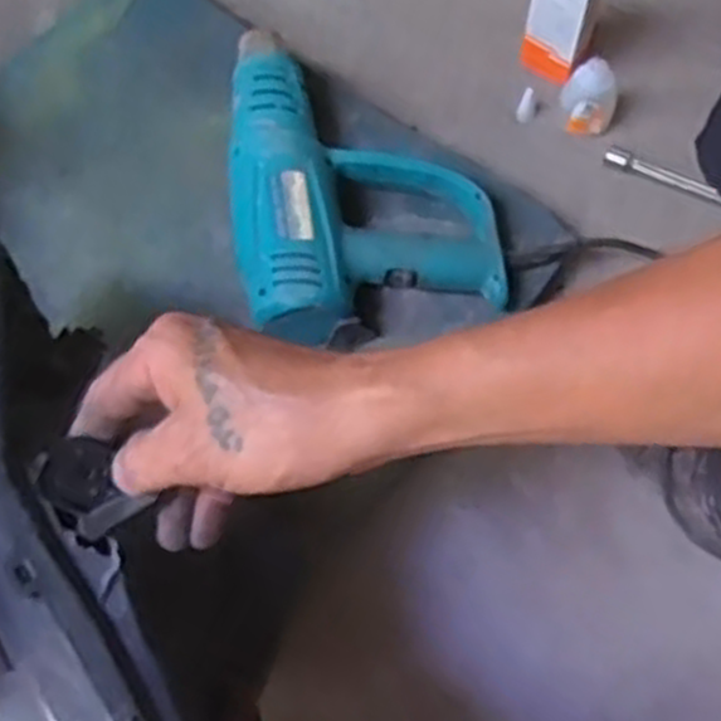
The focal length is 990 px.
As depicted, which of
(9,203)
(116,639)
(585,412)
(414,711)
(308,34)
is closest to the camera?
(585,412)

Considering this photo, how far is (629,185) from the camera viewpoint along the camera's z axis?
793mm

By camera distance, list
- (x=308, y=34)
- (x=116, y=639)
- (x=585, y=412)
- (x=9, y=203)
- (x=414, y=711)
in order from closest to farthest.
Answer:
(x=585, y=412), (x=116, y=639), (x=414, y=711), (x=9, y=203), (x=308, y=34)

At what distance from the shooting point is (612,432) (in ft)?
1.15

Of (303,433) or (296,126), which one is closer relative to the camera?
(303,433)

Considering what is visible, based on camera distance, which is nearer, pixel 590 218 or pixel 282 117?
pixel 282 117

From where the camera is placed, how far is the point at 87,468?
42.7 cm

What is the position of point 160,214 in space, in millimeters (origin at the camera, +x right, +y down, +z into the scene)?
(-150, -110, 766)

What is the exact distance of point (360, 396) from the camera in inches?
14.12

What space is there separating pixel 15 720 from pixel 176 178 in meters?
0.46

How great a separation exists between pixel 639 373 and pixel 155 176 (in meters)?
0.53

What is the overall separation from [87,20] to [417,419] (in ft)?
1.93

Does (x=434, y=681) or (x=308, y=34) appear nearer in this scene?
(x=434, y=681)

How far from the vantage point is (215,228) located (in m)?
0.77

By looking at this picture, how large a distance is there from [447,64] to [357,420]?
56.3 centimetres

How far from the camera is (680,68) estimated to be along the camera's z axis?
2.685 feet

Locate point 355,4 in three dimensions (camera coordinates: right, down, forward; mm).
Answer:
(-3, -303, 855)

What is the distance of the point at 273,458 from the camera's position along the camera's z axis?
36.8 centimetres

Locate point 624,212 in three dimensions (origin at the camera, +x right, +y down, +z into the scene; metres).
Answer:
(0.216, -0.120, 0.794)

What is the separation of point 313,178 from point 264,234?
0.06 m

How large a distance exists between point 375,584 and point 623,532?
0.18 m

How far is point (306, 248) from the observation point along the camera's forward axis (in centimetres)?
67.2

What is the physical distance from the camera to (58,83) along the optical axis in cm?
79.3
